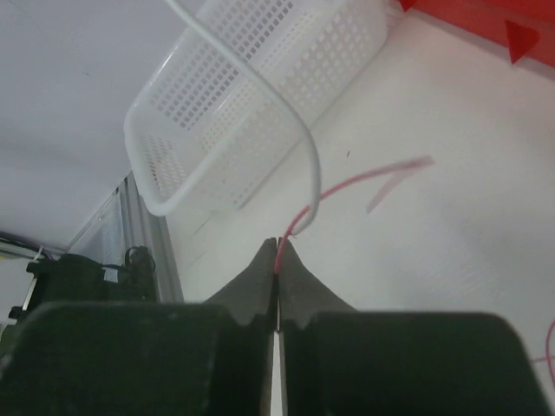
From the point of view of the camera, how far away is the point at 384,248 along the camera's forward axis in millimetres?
293

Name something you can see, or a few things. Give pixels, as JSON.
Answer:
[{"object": "thin red cable", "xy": [292, 226]}, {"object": "white cable", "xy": [262, 86]}]

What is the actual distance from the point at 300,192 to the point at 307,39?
0.152 m

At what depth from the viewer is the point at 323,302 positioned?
0.082 metres

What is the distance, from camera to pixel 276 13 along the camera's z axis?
50.5 cm

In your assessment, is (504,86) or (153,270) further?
(153,270)

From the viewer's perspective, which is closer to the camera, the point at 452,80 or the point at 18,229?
the point at 452,80

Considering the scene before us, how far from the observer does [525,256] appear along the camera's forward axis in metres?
0.230

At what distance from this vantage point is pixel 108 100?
56.9 centimetres

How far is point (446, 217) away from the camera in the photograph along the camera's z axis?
0.271 metres

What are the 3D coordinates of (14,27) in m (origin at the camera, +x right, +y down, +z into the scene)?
(-0.366, -0.241, 0.459)

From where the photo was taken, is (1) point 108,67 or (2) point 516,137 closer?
(2) point 516,137

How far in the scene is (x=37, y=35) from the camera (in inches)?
18.68

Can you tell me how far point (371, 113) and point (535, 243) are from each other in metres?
0.191

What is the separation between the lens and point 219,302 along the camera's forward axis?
0.264 ft

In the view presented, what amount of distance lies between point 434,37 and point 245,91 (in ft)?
0.879

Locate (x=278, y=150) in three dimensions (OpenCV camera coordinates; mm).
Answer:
(-5, -64, 388)

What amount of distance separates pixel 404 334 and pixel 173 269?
474 millimetres
